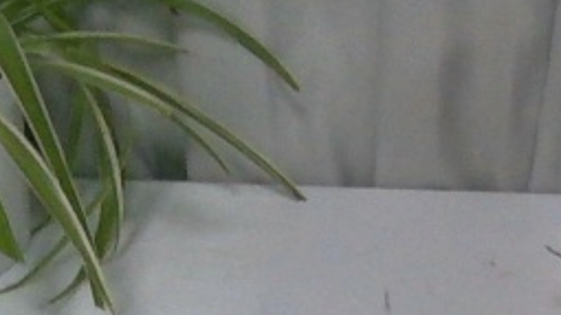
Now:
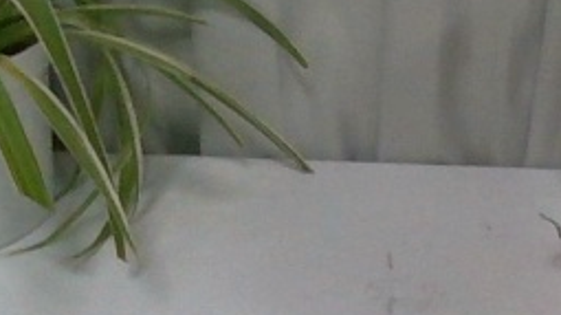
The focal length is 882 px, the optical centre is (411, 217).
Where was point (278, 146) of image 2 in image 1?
[268, 173]
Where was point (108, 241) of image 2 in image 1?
[85, 284]
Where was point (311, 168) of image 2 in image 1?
[303, 195]
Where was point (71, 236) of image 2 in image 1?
[48, 276]
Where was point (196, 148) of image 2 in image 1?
[183, 172]
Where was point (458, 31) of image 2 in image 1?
[459, 53]
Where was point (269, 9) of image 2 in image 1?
[257, 30]
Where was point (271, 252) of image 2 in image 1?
[261, 292]
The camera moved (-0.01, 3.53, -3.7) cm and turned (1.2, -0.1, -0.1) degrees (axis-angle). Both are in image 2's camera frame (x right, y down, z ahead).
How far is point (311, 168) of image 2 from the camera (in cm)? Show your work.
In image 1: (303, 195)
Lens distortion: small
With the camera's turn undone = (303, 195) rotated by (-1.2, 0.1, 0.1) degrees = (305, 213)
Shift in y = 213 - 168 = 45 px
Pixels from centre = 213 - 217 = -4 px
Depth = (focal length * move down - pixels from centre * move ahead) / shift = (882 * 3.53 - (-4) * (-3.7)) / 45 = (3113.46 - 14.8) / 45 = 3098.66 / 45 = 68.9 cm
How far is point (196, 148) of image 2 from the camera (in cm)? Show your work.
In image 1: (183, 172)
Lens distortion: small
With the camera's turn undone = (183, 172) rotated by (-1.2, 0.1, 0.1) degrees = (185, 190)
Shift in y = 190 - 148 = 42 px
Pixels from centre = 190 - 217 = -27 px
Depth = (focal length * move down - pixels from centre * move ahead) / shift = (882 * 3.53 - (-27) * (-3.7)) / 42 = (3113.46 - 99.9) / 42 = 3013.56 / 42 = 71.8 cm
